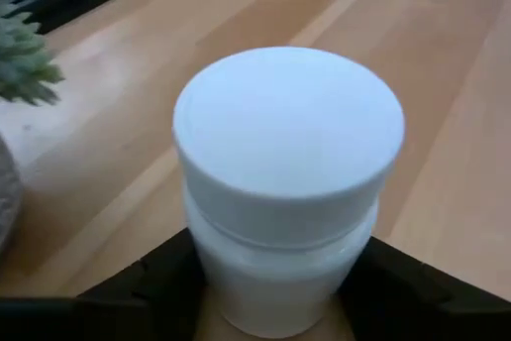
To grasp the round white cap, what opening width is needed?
roughly 1.3 in
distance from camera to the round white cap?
That's 1.8 in.
